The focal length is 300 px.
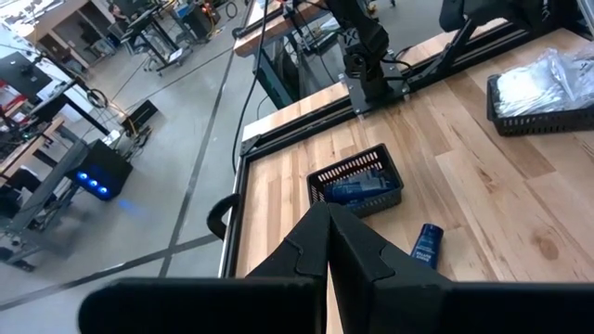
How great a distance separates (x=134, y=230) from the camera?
2682 millimetres

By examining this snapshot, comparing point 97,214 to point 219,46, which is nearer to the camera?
point 97,214

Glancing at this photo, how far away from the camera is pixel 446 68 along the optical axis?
641 millimetres

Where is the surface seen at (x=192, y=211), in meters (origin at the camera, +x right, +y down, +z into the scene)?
(-0.861, 0.343, 2.427)

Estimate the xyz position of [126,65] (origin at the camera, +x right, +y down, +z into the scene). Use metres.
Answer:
(-3.410, -2.063, 5.896)

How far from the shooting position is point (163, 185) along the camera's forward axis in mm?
2998

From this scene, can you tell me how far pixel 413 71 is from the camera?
0.697 m

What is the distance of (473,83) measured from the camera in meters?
0.602

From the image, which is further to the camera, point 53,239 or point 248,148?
point 53,239

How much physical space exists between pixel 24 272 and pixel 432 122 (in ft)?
13.899

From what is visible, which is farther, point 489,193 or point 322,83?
point 322,83

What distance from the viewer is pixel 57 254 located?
3075mm

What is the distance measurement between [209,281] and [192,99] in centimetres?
466.1

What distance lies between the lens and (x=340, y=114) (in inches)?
28.51

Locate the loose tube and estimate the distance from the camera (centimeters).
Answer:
(427,245), 41.1 centimeters

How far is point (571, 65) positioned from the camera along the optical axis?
1.410ft

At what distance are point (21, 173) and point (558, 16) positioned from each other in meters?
4.183

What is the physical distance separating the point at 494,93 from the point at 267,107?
256.4 centimetres
